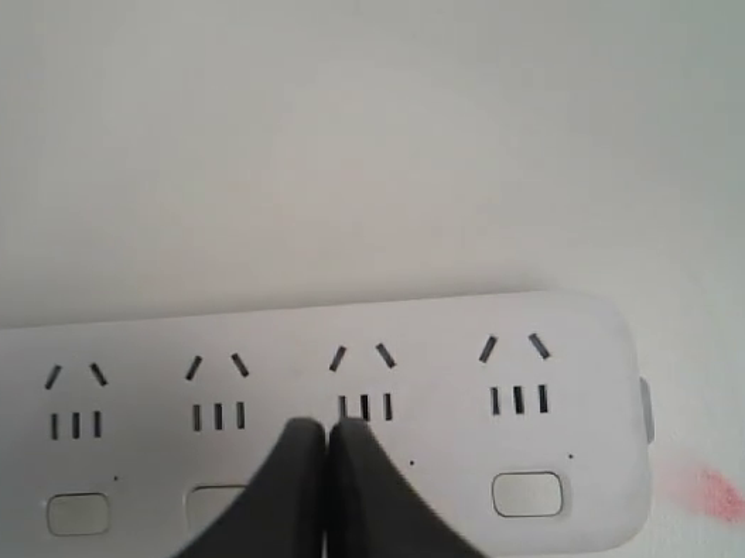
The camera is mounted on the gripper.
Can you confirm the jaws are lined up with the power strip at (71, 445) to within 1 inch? No
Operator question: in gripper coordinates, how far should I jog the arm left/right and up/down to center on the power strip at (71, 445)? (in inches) It's 2.9 inches to the left and 1.4 inches down.
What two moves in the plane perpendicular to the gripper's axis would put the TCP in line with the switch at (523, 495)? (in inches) The sideways and vertical offset from the gripper's axis to the switch at (523, 495) is 2.1 inches to the right and 1.5 inches down.
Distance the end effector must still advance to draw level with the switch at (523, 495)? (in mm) Around 58 millimeters forward.
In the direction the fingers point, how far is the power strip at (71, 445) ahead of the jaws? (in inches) About 3.1 inches, forward only.
